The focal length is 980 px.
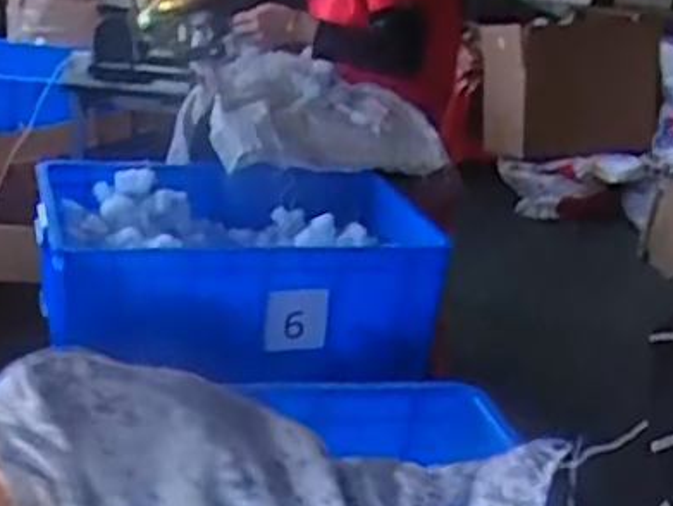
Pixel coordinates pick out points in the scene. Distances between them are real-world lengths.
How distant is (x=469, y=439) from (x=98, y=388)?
2.707 ft

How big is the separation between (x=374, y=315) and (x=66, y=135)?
0.811 m

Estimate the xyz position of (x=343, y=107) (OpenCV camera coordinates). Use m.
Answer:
(0.014, -0.294, 1.998)

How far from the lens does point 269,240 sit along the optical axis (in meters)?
1.772

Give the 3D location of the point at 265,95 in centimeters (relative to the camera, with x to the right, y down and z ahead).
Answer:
(-13.6, -30.3, 189.3)

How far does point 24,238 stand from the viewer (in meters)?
1.943

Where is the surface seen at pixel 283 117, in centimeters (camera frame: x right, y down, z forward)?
(-10.2, -25.9, 188.7)

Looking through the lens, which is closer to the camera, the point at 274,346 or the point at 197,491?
the point at 197,491

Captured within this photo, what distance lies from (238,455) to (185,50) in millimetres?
1753

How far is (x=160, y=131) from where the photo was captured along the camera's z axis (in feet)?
6.562

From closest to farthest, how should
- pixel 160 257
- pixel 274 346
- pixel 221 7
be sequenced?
1. pixel 160 257
2. pixel 274 346
3. pixel 221 7

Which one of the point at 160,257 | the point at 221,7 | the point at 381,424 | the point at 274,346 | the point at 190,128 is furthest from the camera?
the point at 221,7

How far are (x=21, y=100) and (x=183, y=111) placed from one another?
38.9 cm

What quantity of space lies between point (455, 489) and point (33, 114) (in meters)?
1.838

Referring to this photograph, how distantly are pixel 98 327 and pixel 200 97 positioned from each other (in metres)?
0.624

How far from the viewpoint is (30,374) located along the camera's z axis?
0.312 meters

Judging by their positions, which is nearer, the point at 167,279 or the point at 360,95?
the point at 167,279

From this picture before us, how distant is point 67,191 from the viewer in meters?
1.588

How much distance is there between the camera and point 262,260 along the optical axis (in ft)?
4.676

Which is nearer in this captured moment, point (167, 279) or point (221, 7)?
point (167, 279)

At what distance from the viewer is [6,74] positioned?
2.106 m

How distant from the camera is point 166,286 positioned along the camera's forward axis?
4.501 ft

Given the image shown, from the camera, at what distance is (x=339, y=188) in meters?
1.853
